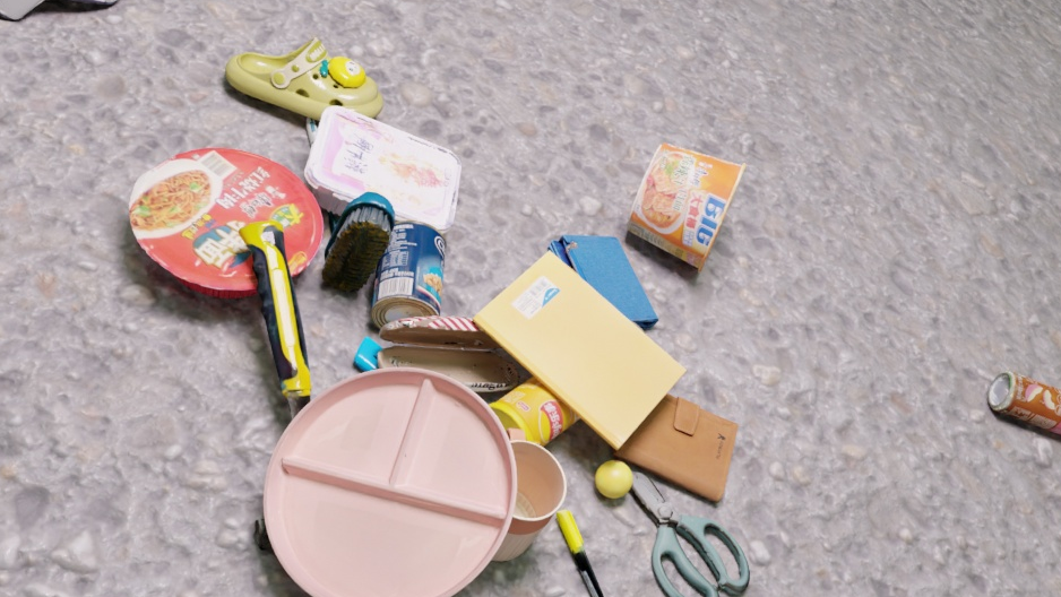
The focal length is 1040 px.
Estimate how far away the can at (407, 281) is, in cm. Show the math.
Edges: (407, 223), (407, 317)
Actual span across the view ≈ 10.4 cm
Span in the image = 317 − 223 = 94 px
Distance from the camera = focal length × actual span / span in the image = 1040 × 10.4 / 94 = 115.1 cm
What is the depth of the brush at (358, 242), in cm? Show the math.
Edges: (377, 193), (340, 291)
Actual span across the view ≈ 11.2 cm
Span in the image = √((377 − 340)² + (291 − 193)²) = 105 px
Distance from the camera = focal length × actual span / span in the image = 1040 × 11.2 / 105 = 110.9 cm
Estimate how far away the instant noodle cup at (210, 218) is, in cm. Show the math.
Edges: (128, 220), (324, 220)
Actual span across the view ≈ 20.8 cm
Span in the image = 324 − 128 = 196 px
Distance from the camera = focal length × actual span / span in the image = 1040 × 20.8 / 196 = 110.4 cm
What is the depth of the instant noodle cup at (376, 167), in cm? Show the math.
Edges: (308, 155), (460, 184)
Actual span across the view ≈ 17.9 cm
Span in the image = √((460 − 308)² + (184 − 155)²) = 155 px
Distance from the camera = focal length × actual span / span in the image = 1040 × 17.9 / 155 = 120.1 cm
